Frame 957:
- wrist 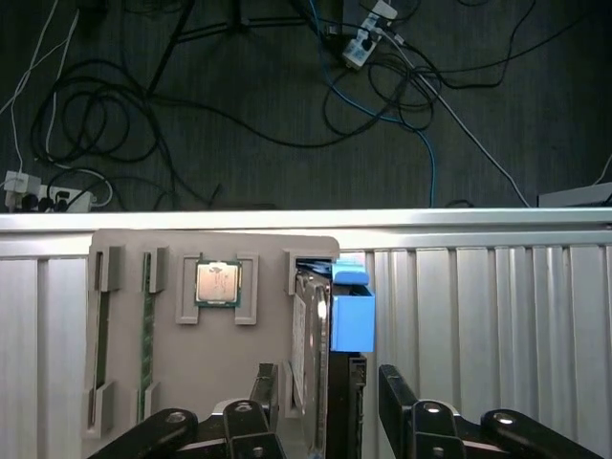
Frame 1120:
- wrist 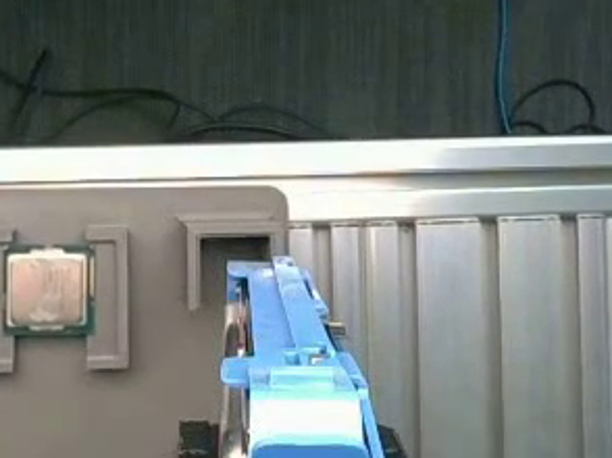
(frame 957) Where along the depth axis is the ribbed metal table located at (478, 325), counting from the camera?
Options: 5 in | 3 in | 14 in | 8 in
14 in
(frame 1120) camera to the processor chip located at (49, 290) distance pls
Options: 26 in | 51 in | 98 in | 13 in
13 in
